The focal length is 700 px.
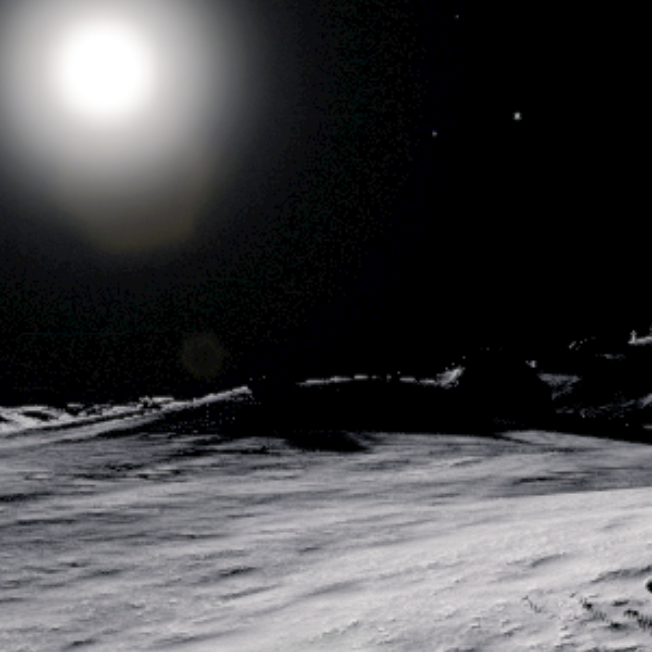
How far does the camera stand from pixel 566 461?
56.1 feet

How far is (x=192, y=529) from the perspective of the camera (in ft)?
41.8

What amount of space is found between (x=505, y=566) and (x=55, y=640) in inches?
189

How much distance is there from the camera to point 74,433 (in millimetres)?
32469

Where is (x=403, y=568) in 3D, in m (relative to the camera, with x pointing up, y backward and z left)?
(-2.82, -7.75, -0.85)

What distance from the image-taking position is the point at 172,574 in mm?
9215

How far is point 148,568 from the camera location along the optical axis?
977 centimetres

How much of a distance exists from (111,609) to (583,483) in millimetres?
10266

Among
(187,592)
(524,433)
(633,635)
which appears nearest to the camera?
(633,635)

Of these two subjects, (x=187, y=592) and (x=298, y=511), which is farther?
(x=298, y=511)

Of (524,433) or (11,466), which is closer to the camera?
(11,466)

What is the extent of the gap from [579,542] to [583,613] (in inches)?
93.0

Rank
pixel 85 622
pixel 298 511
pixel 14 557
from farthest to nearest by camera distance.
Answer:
pixel 298 511, pixel 14 557, pixel 85 622

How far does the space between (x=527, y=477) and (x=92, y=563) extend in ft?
31.2

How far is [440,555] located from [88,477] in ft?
48.1

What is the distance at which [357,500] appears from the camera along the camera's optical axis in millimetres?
14593

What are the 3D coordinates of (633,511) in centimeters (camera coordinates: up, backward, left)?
(-239, -886, -371)

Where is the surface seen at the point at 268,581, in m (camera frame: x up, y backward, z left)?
(-3.34, -8.51, 0.75)

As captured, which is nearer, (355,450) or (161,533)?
(161,533)

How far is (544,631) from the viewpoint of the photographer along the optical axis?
16.1 ft

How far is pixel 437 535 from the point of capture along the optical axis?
946 centimetres

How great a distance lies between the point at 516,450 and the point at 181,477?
33.4ft

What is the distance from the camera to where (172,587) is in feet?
28.0
